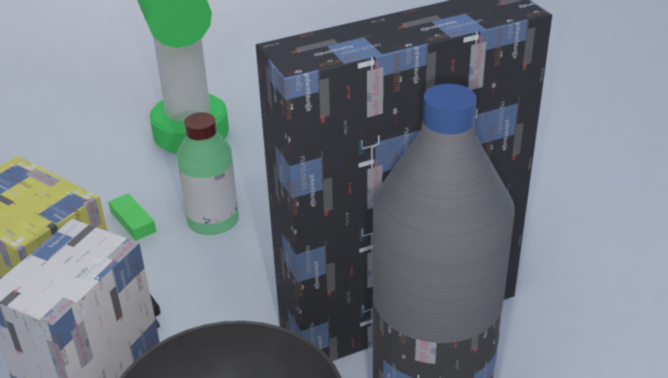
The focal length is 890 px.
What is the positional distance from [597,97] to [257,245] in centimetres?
48.3

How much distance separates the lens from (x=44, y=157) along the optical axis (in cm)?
102.1

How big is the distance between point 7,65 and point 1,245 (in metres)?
0.518

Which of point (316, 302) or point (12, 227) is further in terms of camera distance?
point (12, 227)

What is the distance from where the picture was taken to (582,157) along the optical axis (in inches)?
39.22

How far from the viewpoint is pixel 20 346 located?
619 millimetres

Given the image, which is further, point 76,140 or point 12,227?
point 76,140

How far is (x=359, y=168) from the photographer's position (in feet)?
2.144

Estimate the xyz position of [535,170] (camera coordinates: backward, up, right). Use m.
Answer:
(-0.978, 0.020, 0.221)

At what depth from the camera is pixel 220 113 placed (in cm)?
102.3

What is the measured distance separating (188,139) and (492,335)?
389mm

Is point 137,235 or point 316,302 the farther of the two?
point 137,235

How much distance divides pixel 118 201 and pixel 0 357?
0.213 meters

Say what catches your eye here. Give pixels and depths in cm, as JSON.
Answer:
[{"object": "box", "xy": [364, 127], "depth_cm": 63.4}, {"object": "block", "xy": [132, 216], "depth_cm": 90.6}]

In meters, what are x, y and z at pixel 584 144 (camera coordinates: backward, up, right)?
(-1.016, 0.051, 0.286)

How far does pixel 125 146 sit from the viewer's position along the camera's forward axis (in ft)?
3.400

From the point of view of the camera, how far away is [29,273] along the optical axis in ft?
2.034

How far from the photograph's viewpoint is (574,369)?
2.457ft
